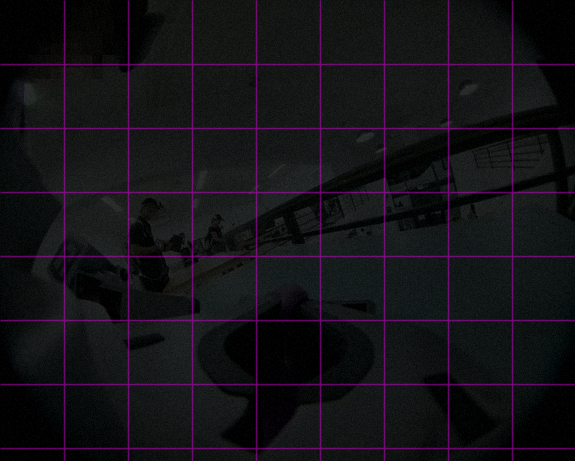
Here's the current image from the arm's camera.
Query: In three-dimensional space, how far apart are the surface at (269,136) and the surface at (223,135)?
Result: around 1.03 m
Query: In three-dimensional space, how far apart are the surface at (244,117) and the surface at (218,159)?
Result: around 1.08 m
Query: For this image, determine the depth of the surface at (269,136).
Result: around 2.67 m
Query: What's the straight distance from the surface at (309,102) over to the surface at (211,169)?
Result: around 2.79 m
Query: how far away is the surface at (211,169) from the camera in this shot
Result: around 2.13 m
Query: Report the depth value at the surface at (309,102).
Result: around 2.55 m
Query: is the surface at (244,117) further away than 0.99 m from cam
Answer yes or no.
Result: yes
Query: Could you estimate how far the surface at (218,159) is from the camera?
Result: around 2.12 m
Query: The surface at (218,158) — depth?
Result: around 2.12 m
